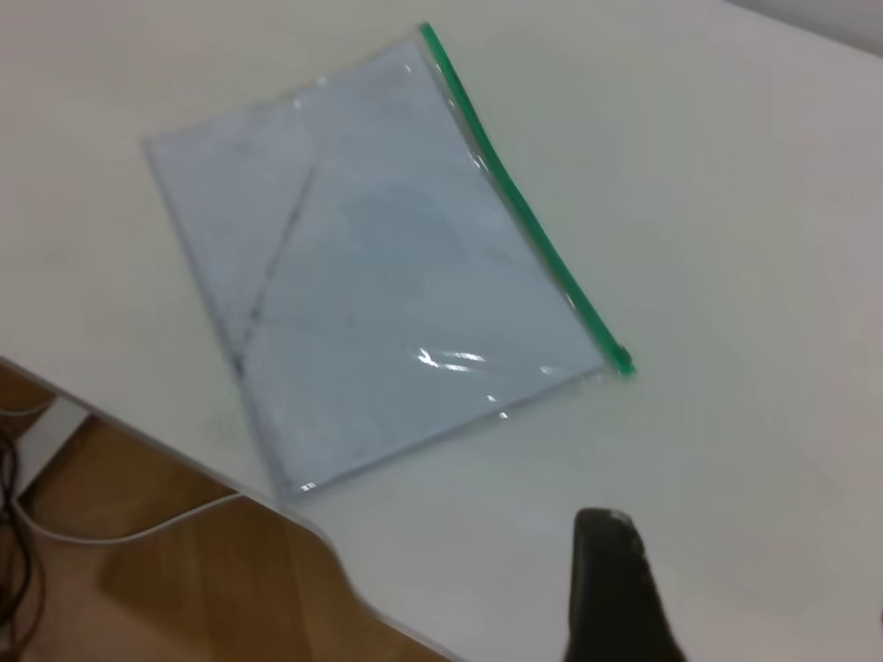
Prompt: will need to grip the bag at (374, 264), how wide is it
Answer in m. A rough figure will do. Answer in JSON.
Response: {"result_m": 0.23}

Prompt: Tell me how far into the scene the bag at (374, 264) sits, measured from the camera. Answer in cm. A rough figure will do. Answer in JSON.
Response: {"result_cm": 58}

